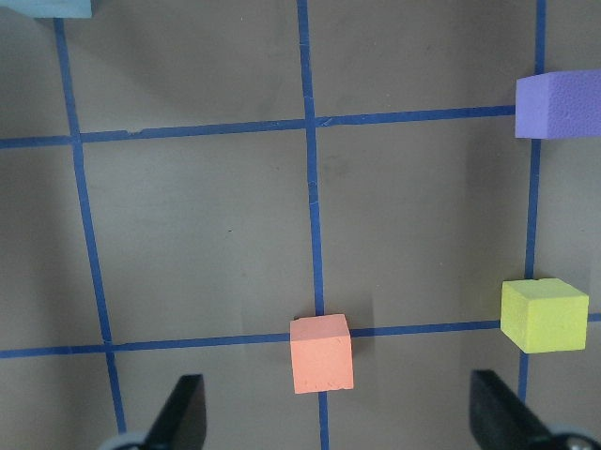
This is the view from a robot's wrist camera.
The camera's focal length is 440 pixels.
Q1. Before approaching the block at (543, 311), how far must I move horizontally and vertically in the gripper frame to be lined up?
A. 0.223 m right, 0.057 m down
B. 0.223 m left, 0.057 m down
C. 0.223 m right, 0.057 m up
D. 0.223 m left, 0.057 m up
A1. A.

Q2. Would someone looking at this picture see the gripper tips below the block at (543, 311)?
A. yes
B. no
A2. A.

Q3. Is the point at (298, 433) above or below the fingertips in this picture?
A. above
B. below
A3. B.

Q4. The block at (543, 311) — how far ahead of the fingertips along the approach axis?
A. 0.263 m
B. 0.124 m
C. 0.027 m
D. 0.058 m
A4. A.

